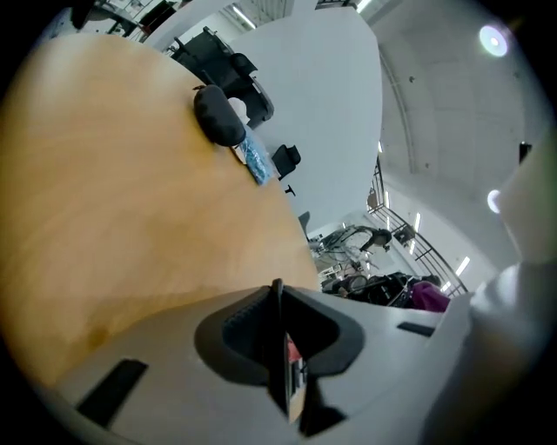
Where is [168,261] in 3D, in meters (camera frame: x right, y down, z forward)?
(-0.076, 0.027, 0.075)

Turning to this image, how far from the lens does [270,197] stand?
16.54 inches

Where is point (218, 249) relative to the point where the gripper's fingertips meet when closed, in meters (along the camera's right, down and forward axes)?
(-0.068, -0.026, 0.017)

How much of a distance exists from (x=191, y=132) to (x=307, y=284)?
46.0 cm

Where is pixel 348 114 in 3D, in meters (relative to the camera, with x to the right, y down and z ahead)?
(1.158, -1.750, 1.606)

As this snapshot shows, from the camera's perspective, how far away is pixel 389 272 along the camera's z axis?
107.76 inches

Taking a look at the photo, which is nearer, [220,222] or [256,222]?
[220,222]

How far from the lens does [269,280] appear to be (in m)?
0.19

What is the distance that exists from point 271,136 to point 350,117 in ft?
4.40

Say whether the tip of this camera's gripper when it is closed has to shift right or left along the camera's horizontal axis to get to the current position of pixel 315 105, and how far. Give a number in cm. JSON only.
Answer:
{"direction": "right", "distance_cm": 57.3}

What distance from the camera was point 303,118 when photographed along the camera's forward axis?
1.66m

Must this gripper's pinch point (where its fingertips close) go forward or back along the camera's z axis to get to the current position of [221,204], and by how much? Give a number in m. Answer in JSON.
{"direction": "forward", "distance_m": 0.055}

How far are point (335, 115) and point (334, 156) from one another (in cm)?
68.1

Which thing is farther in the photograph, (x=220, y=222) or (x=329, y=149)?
(x=329, y=149)

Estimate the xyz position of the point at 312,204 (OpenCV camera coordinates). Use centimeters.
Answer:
(71.8, -35.8, 261.8)

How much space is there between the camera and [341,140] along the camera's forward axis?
1874 millimetres

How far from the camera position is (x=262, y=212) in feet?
0.97

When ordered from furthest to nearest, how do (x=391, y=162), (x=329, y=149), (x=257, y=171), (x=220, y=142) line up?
(x=391, y=162) > (x=329, y=149) > (x=257, y=171) > (x=220, y=142)

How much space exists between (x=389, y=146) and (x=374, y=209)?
10.989ft

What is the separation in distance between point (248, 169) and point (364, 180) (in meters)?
2.83

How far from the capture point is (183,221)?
0.328 feet

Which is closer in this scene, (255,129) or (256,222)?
(256,222)

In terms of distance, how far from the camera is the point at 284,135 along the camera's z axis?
5.917ft

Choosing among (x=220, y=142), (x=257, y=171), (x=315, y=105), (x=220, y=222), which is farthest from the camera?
(x=315, y=105)

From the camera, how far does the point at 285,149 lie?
1.79 m

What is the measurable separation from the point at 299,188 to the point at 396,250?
10.800 feet

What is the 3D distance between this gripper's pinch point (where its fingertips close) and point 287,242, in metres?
0.27
